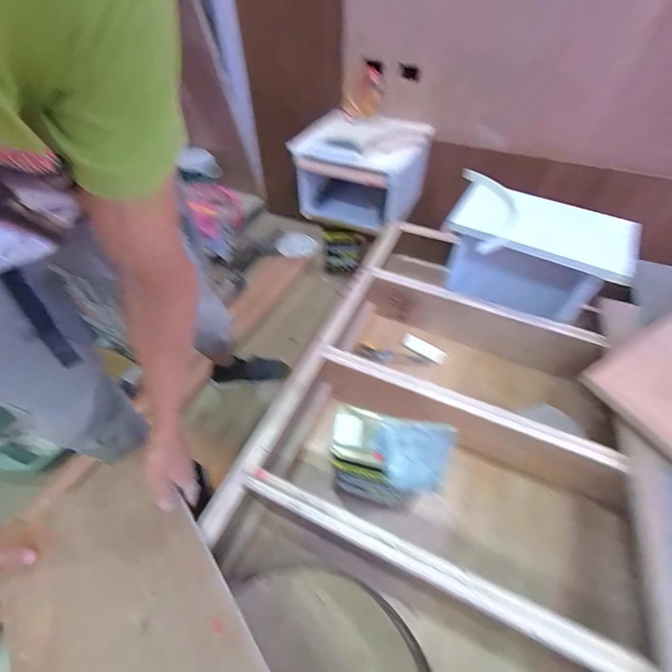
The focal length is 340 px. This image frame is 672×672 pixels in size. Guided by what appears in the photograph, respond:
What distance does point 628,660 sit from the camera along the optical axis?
1.460ft

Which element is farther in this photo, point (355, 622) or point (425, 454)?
point (355, 622)

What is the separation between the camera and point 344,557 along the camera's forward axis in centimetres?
64.4

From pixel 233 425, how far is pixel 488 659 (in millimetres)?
848

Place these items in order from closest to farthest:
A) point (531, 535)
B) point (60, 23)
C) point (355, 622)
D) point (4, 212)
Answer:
point (60, 23) → point (4, 212) → point (355, 622) → point (531, 535)

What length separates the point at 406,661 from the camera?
551mm

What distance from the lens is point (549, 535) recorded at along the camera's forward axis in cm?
66.9

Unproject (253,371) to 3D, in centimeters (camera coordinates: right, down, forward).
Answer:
(-27.3, 11.6, 111.0)

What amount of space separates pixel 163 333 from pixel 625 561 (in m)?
0.87

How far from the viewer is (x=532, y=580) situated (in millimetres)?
624

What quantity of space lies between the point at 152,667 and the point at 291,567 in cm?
25.1

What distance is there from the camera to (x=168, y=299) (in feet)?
1.14

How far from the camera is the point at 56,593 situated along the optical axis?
48.3 centimetres

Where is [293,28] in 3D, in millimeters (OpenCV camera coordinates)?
(-159, -1159, 1274)

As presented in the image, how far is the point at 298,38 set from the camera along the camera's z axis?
1.29 meters

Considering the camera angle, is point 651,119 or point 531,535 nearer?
point 531,535

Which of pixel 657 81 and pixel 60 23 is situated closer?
pixel 60 23

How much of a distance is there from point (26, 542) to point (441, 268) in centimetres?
112.8

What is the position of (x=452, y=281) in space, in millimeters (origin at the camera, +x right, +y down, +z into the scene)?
(373, -175, 1079)

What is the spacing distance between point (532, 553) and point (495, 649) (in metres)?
0.18

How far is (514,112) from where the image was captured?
1.40 meters

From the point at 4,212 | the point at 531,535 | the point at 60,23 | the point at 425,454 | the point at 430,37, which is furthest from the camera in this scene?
the point at 430,37

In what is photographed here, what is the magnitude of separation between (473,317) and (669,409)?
1.346ft
